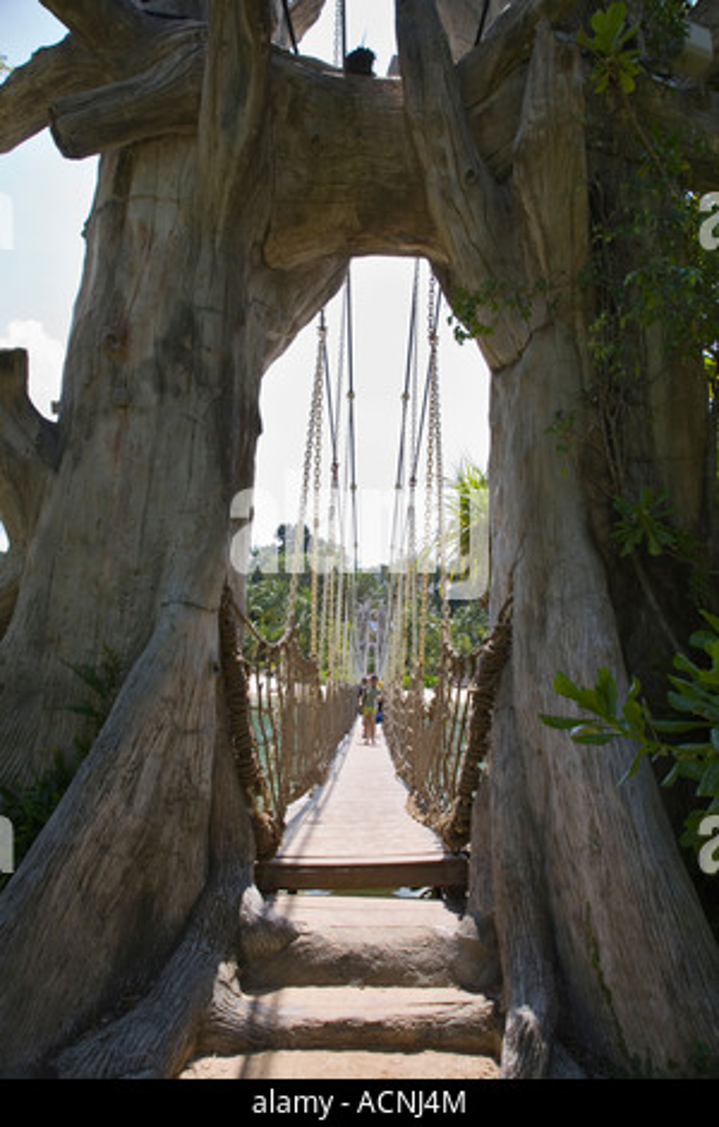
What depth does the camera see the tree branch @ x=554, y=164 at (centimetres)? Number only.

388.0

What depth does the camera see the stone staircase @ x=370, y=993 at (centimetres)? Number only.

349.9

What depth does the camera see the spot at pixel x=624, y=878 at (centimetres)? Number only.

291.3

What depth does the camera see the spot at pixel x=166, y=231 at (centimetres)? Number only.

420.6

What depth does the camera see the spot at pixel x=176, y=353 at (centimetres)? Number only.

402.2

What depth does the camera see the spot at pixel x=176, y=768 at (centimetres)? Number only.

344.0

